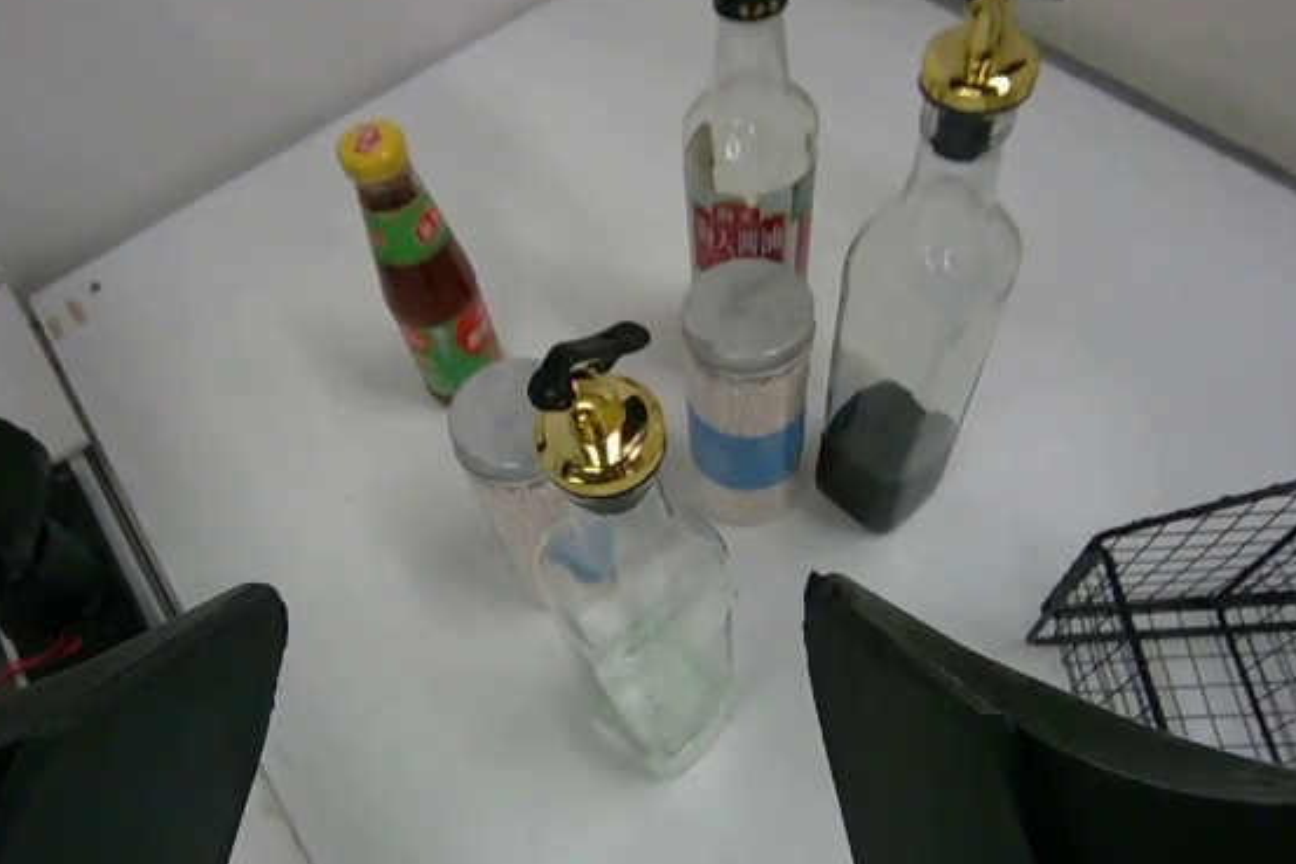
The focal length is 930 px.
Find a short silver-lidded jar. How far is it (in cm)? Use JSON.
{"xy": [748, 307], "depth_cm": 40.1}
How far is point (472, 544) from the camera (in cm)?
53.2
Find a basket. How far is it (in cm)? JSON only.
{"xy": [1182, 621], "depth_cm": 44.8}
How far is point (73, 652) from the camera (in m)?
0.528
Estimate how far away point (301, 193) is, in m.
0.710
